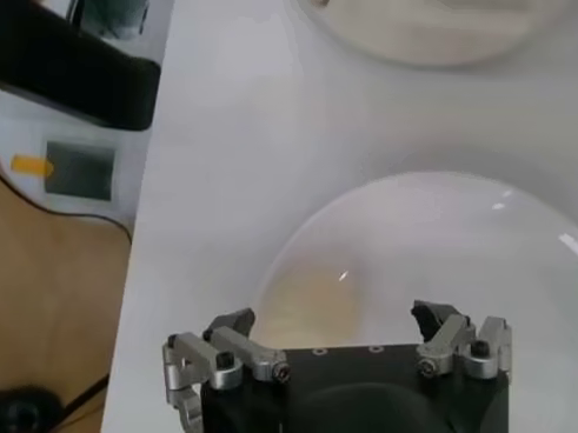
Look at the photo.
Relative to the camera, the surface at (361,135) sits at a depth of 34.6 centimeters.
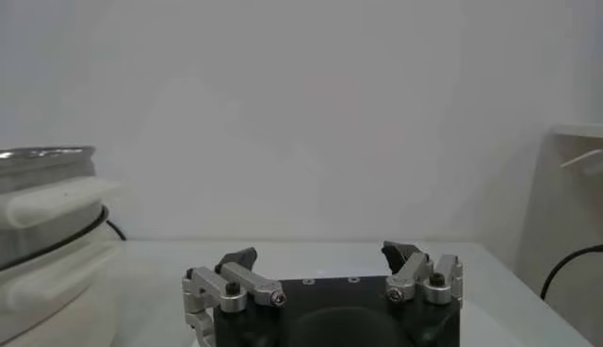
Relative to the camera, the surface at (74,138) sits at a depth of 62.3 centimeters.
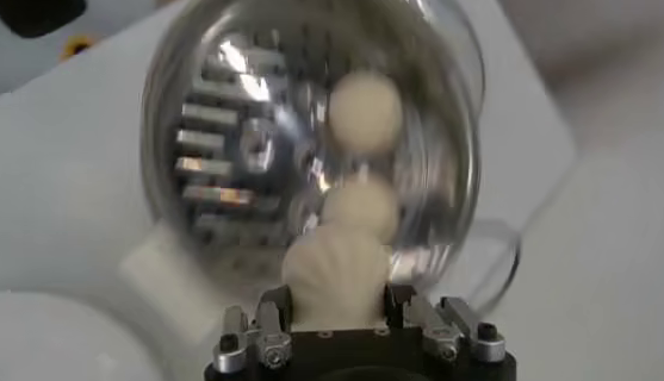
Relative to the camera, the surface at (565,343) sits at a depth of 50.0 centimeters.
